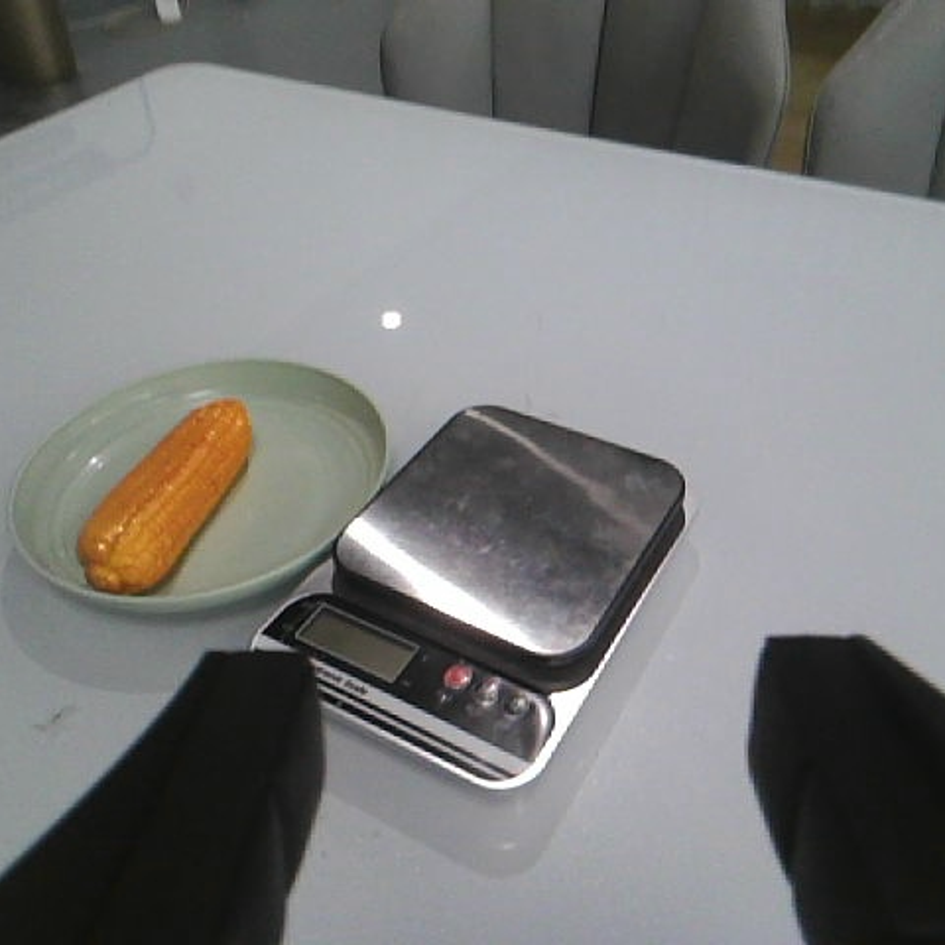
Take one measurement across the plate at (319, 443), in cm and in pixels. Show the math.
Actual span ≈ 19.2 cm
Opposite edges: (15, 538), (385, 437)
Apparent span = sqrt((385 - 15)^2 + (538 - 437)^2) = 384 px
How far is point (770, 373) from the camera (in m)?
0.624
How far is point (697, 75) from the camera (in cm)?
106.9
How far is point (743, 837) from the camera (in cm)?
38.1
